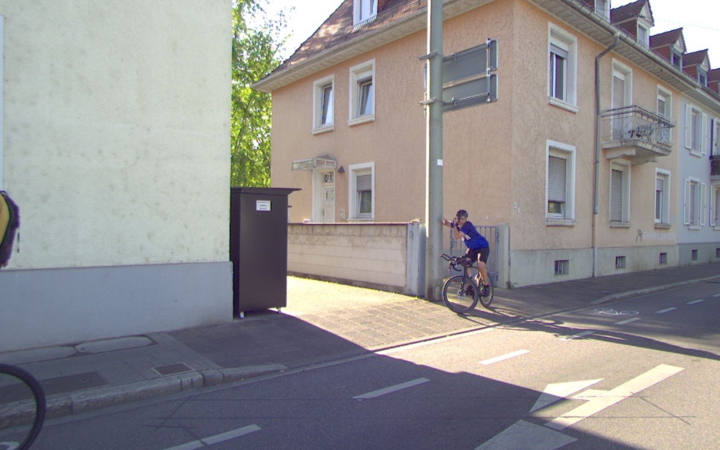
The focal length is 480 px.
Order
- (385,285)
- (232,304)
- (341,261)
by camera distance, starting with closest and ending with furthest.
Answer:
(232,304) → (385,285) → (341,261)

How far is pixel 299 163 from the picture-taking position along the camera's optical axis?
1763cm

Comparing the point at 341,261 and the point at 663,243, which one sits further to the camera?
the point at 663,243

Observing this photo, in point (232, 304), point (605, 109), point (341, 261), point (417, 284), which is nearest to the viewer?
point (232, 304)

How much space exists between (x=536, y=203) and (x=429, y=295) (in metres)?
5.00

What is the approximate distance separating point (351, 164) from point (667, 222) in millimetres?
12672

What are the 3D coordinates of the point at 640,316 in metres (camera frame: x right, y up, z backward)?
(5.04, -1.59, -8.80)

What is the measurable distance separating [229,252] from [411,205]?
27.7 ft

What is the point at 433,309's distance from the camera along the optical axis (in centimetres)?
870

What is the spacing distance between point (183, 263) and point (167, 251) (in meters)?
0.27

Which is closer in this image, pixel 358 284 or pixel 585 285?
pixel 358 284

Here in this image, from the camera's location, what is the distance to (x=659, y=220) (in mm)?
18843

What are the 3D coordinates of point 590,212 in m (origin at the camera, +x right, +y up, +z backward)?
(7.06, 0.36, -15.02)

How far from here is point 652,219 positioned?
18438 millimetres

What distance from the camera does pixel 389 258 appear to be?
10.5 m

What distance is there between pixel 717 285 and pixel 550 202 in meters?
5.29

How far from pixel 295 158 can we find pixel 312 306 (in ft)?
39.4

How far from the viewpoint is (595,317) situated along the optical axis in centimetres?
862

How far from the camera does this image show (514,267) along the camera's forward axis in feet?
39.9

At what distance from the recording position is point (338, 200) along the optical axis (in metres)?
17.4

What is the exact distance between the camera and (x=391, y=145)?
15.4m

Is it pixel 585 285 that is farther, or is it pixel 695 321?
pixel 585 285

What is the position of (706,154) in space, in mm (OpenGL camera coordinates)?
(16042, 3134, -22779)
